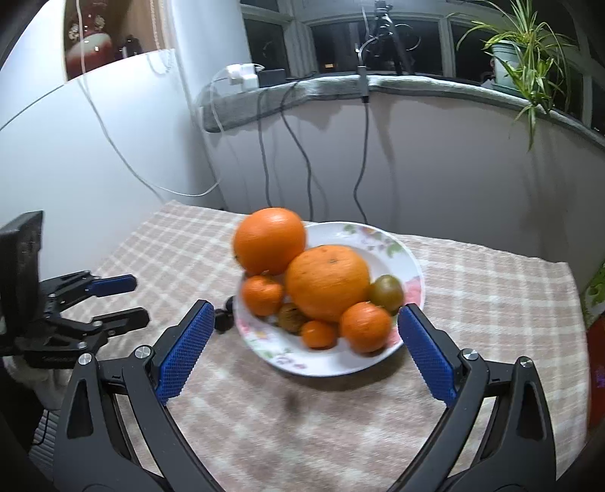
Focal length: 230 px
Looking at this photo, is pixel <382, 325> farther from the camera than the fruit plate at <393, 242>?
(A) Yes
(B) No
B

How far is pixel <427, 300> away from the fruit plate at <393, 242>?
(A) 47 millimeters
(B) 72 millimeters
B

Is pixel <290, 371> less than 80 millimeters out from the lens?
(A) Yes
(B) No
B

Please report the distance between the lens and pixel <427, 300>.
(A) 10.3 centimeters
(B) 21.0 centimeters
B

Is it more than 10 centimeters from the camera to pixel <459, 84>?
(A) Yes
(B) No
A

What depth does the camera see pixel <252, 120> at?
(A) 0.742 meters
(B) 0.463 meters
B

